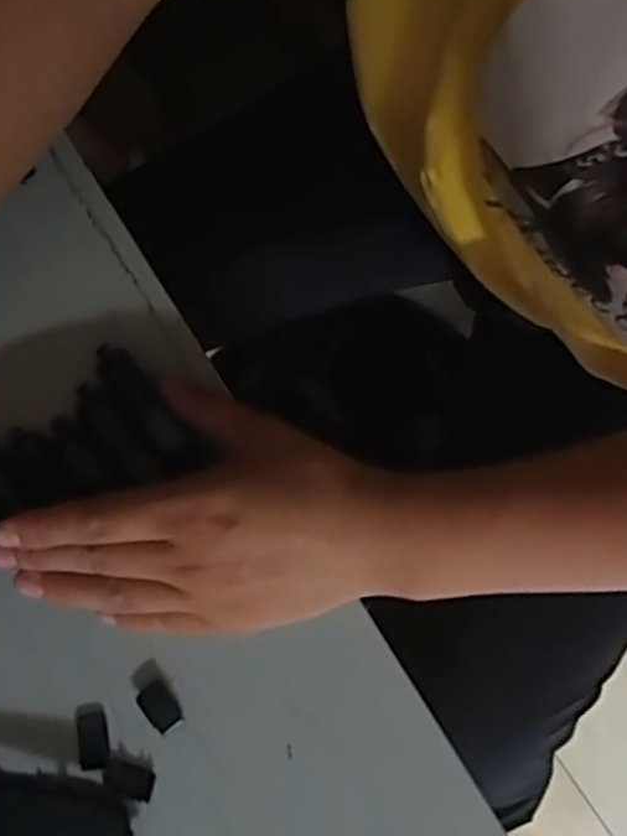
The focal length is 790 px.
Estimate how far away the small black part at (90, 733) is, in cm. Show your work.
Edge pixels: (89, 703), (95, 770)
True size ≈ 2.8 cm
Size in pixels = √((95 − 89)² + (770 − 703)²) = 67 px
Depth = focal length × true size ÷ size in pixels = 790 × 2.8 ÷ 67 = 33.0 cm
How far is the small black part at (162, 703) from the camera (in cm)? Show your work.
Edge pixels: (146, 685), (175, 726)
True size ≈ 2.1 cm
Size in pixels = √((175 − 146)² + (726 − 685)²) = 50 px
Depth = focal length × true size ÷ size in pixels = 790 × 2.1 ÷ 50 = 33.2 cm
